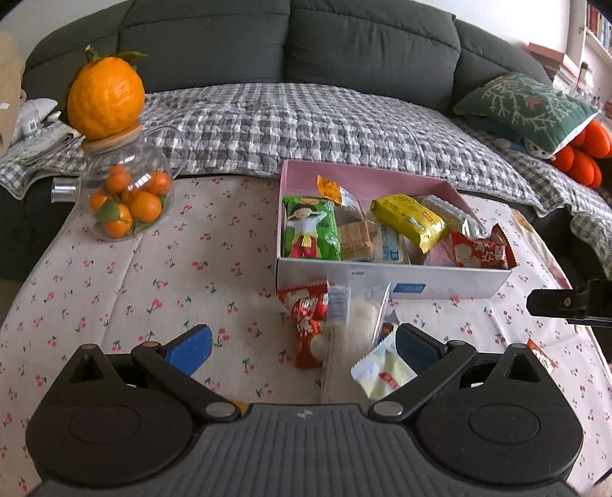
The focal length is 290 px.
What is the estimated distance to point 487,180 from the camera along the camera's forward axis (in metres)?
0.43

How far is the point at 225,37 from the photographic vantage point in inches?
25.37

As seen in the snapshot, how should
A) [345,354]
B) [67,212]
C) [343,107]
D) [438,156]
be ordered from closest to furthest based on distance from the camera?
[345,354] → [67,212] → [438,156] → [343,107]

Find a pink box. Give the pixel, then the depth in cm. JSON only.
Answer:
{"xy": [367, 179], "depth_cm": 38.4}

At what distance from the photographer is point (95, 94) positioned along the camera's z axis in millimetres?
192

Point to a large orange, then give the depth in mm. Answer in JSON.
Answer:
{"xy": [104, 101], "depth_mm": 202}

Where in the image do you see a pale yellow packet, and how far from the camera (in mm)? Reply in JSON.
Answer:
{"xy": [382, 376], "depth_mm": 178}

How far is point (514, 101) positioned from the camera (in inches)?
21.36

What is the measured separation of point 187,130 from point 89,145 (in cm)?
17.8

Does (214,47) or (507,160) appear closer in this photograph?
(507,160)

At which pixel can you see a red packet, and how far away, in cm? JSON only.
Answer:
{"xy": [306, 325], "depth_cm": 20.9}

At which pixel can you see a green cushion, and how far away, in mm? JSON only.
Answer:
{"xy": [524, 104], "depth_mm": 518}

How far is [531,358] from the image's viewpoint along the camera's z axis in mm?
69

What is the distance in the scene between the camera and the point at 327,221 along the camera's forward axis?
10.76 inches

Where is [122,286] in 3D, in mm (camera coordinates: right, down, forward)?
(-187, 28, 253)

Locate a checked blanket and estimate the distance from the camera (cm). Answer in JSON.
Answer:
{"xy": [306, 122], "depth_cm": 41.6}

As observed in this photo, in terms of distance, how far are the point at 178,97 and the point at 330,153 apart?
43.5 centimetres

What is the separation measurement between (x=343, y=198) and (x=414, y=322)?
0.562ft

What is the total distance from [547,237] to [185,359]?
0.76 m

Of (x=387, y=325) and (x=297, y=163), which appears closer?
(x=387, y=325)

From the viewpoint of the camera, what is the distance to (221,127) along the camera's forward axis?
391 millimetres

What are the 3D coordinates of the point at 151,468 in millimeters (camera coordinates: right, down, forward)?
(-28, 39, 37)

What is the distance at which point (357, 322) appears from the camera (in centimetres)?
20.3
